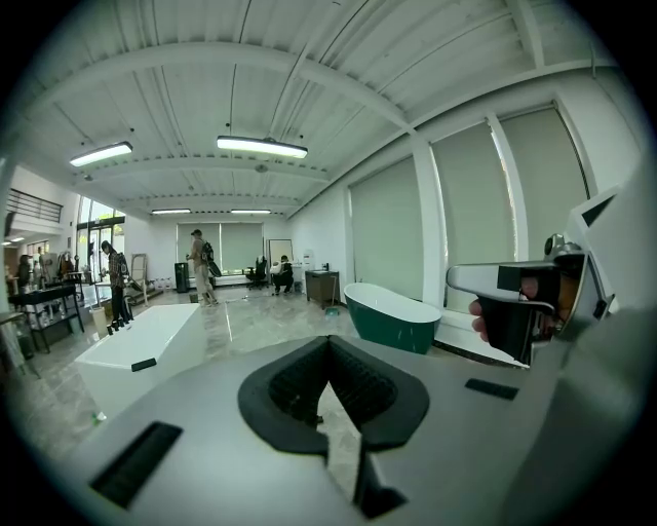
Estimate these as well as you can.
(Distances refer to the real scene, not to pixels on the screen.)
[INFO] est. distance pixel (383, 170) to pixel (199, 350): 3.78 meters
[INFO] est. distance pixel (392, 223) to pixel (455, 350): 2.01 meters
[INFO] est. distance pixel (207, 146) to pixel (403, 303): 3.70 meters
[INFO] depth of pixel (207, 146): 1.73 meters
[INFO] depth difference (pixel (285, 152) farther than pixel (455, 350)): 0.49 meters
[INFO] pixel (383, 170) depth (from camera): 2.43 meters
